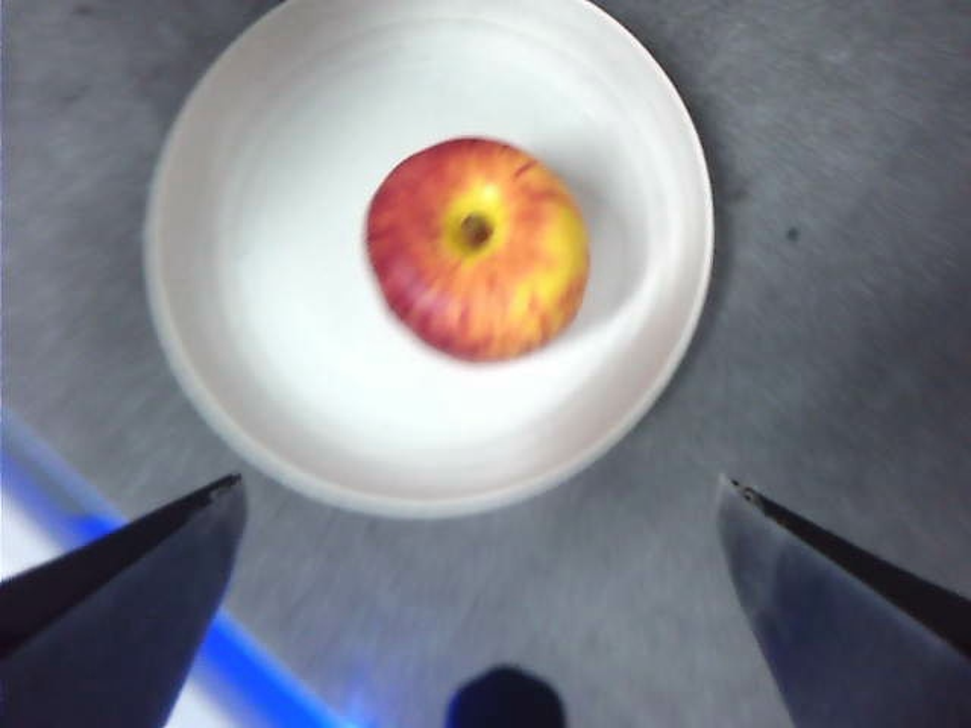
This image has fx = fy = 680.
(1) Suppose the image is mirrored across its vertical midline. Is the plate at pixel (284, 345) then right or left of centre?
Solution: right
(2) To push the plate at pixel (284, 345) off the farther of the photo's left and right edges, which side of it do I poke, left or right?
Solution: left
